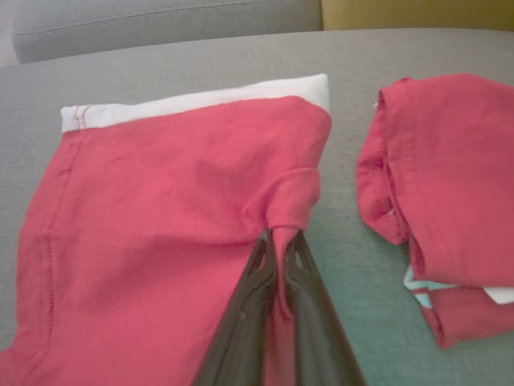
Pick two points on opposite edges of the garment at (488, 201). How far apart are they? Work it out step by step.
True size ≈ 14.6 cm
Opposite edges: (488, 80), (488, 335)
Size in the image = 335 − 80 = 255 px
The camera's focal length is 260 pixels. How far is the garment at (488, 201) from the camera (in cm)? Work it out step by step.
Depth = focal length × true size / size in the image = 260 × 14.6 / 255 = 14.9 cm
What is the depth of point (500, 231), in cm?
14.2
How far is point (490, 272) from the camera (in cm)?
13.4
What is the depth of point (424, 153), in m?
0.159
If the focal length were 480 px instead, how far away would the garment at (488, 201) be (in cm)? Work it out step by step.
Depth = focal length × true size / size in the image = 480 × 14.6 / 255 = 27.5 cm
